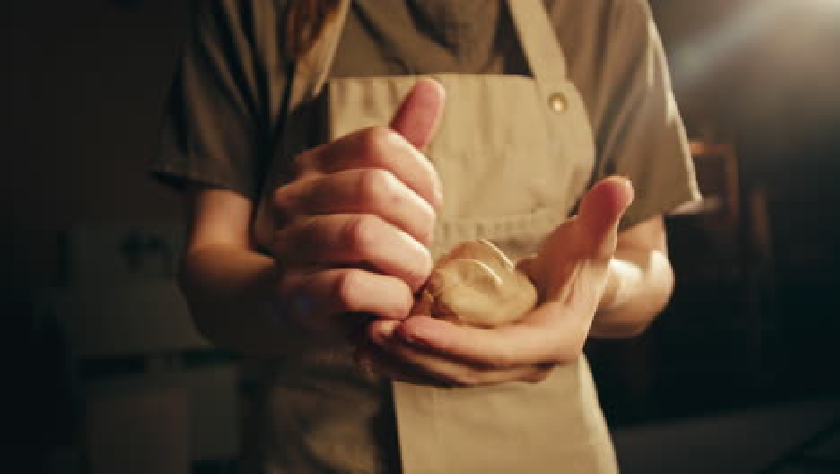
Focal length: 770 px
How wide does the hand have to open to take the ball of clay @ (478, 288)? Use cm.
5.5 cm
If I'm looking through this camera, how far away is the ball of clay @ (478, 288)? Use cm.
38.4 cm
